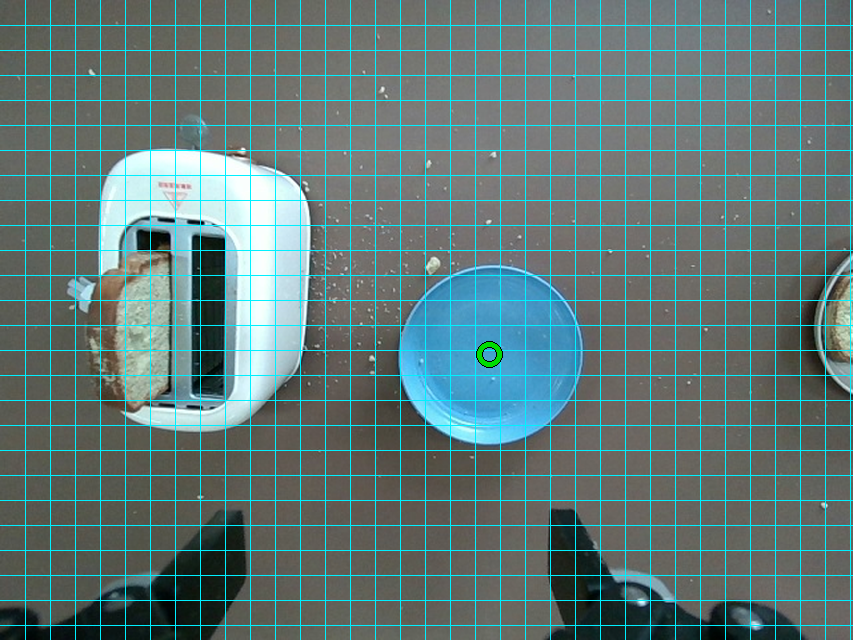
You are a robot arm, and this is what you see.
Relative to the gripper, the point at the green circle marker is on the right.
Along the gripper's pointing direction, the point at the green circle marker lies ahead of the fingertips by 408 millimeters.
